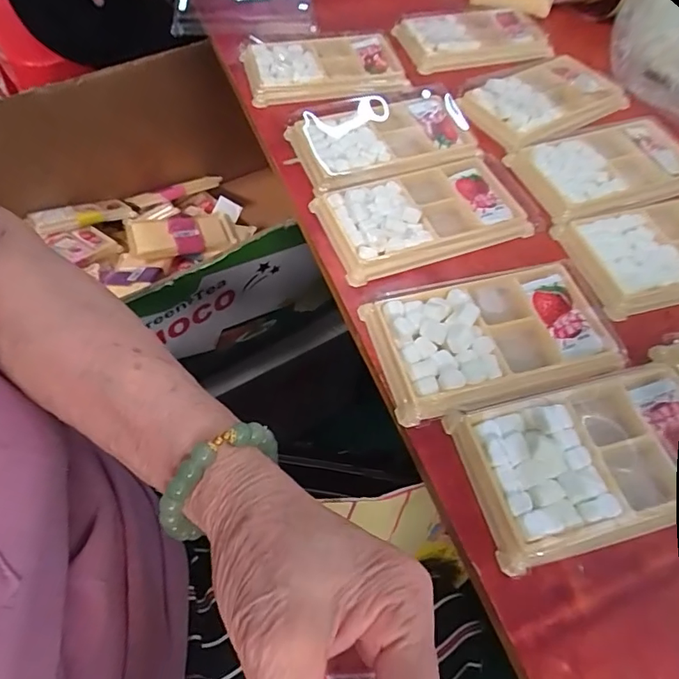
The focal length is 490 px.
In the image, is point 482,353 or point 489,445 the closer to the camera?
point 489,445

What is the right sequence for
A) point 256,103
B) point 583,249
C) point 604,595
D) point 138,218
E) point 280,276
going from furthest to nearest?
point 138,218
point 280,276
point 256,103
point 583,249
point 604,595

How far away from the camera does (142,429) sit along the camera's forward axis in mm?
210

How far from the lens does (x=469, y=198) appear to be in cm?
34.7

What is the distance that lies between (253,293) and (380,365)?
0.341 meters

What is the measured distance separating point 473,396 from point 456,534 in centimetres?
7.1

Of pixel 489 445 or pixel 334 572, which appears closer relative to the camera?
pixel 334 572

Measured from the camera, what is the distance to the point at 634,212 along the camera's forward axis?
0.344 meters

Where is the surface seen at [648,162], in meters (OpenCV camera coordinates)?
(0.239, -0.137, 0.378)

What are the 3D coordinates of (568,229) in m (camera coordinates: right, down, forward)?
(0.160, -0.077, 0.341)

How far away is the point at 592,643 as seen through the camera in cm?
21.1

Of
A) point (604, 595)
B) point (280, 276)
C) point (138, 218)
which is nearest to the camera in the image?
point (604, 595)

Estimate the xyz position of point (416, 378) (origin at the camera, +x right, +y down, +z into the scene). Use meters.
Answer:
(0.042, 0.021, 0.266)

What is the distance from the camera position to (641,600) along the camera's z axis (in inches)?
8.72

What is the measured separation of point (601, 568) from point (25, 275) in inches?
12.13

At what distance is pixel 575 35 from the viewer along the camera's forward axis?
494mm

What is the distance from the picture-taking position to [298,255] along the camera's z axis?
1.897 ft

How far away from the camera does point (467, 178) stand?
1.186 feet

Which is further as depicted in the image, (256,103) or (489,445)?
(256,103)

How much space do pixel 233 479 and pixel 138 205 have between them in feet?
2.175

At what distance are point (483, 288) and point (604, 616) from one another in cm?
18.0

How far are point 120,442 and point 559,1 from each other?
0.624 m

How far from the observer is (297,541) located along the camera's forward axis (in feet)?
0.558
